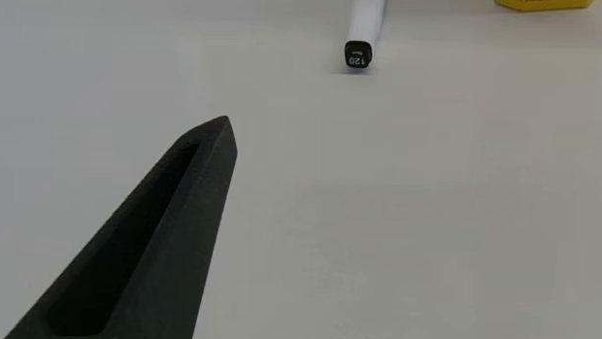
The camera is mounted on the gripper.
<question>Which is nearest the camera out of the spot at pixel <539, 145> and the spot at pixel <280, 17>?</question>
<answer>the spot at pixel <539, 145></answer>
<question>What depth would a depth sensor at the camera report for the spot at pixel <91, 198>?</question>
<answer>about 26.2cm</answer>
<question>depth of the spot at pixel <533, 257></question>
<answer>about 21.0cm</answer>
<question>From the spot at pixel <103, 181>, how far is the spot at pixel <280, 17>?</question>
<answer>about 13.5cm</answer>
<question>What's the depth to the spot at pixel <144, 161>?</question>
<answer>about 27.5cm</answer>
<question>How much distance separates the camera from the spot at pixel <287, 254>?</question>
<answer>about 22.7cm</answer>
<question>Say the depth of the spot at pixel <103, 181>.</question>
<answer>about 26.9cm</answer>
